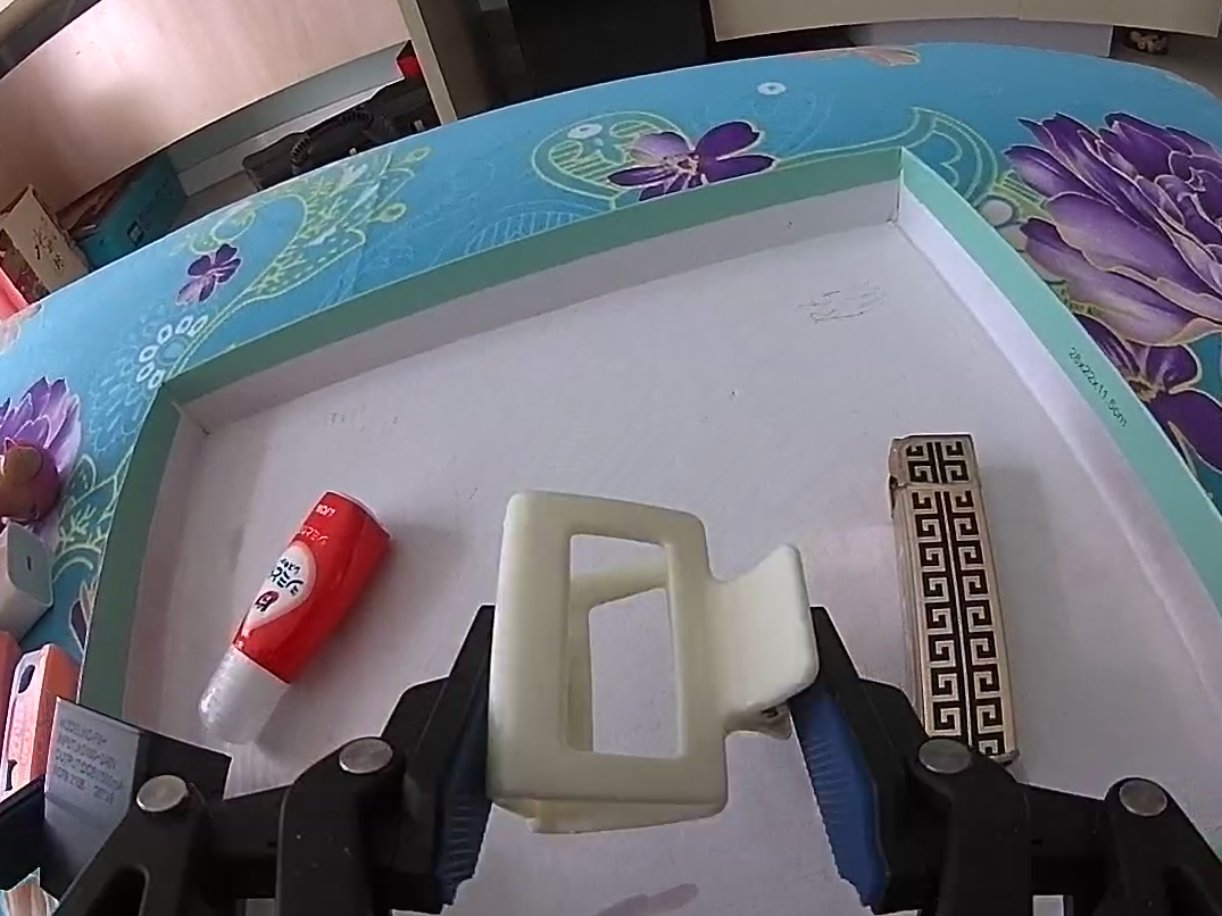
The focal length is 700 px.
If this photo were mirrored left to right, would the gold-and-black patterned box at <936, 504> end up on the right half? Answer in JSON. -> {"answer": "no"}
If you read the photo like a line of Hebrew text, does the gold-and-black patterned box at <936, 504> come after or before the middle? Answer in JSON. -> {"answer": "before"}
